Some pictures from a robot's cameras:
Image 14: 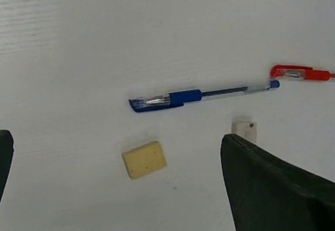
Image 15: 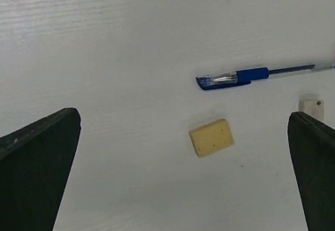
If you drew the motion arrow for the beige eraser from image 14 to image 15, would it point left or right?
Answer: right
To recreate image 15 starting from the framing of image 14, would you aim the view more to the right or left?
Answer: left
